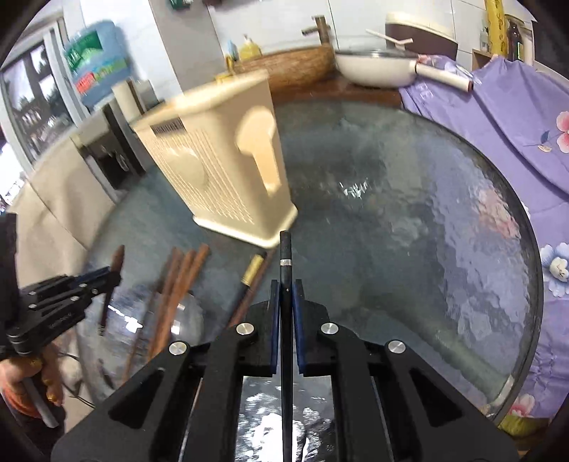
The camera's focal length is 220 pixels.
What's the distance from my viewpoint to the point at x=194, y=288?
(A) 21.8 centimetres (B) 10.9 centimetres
A

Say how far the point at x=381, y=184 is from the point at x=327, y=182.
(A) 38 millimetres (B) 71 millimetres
B

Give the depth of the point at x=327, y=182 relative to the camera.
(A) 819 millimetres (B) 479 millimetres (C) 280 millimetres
C

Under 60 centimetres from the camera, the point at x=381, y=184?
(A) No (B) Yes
B

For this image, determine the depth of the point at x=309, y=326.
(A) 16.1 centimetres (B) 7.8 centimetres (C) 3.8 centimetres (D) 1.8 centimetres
B

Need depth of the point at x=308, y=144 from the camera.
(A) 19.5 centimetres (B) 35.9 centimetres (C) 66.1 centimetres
B

